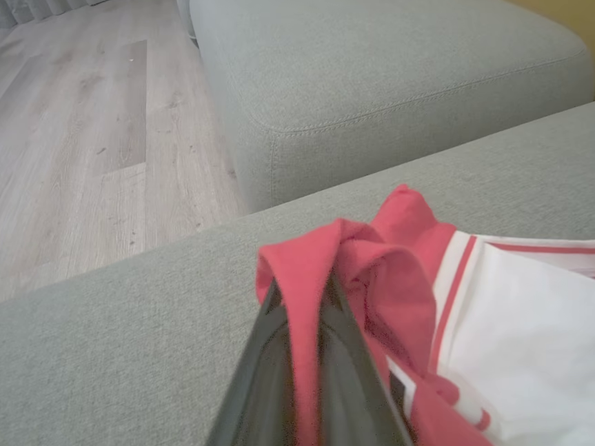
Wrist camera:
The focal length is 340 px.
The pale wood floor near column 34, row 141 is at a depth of 1254 millimeters.
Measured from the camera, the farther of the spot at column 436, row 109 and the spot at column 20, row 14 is the spot at column 20, row 14.
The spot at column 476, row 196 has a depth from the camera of 249 millimeters.
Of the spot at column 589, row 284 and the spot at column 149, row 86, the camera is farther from the spot at column 149, row 86.
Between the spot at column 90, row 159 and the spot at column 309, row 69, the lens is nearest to the spot at column 309, row 69.
